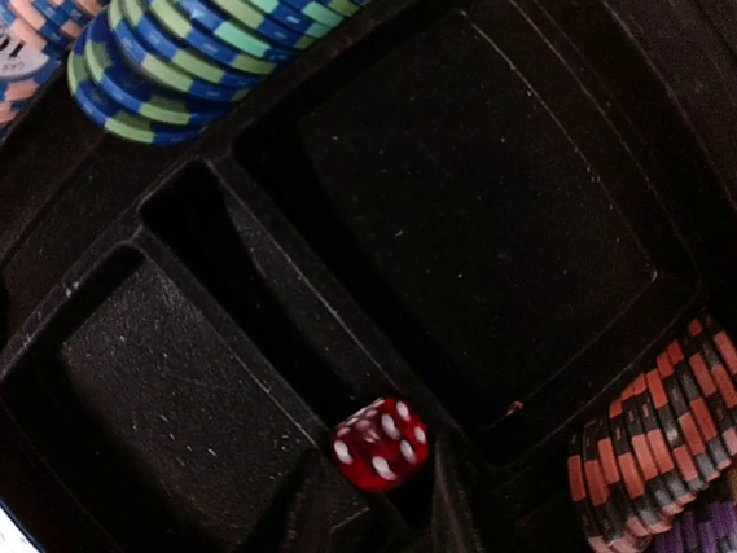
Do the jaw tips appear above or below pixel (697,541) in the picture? above
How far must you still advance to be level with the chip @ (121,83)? 15 millimetres
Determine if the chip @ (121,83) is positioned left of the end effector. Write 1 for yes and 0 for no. 1
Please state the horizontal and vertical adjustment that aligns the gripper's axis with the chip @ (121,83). left 49 millimetres, then up 84 millimetres
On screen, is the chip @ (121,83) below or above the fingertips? above
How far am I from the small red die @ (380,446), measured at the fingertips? 10 millimetres
